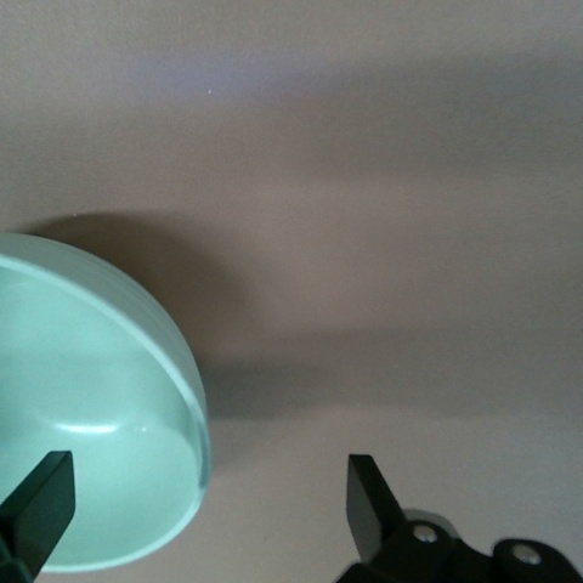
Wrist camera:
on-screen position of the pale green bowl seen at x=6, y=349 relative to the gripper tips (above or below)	Above
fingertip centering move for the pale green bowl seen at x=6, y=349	Left by 0.09 m, up by 0.03 m
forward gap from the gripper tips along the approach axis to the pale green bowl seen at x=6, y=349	0.04 m
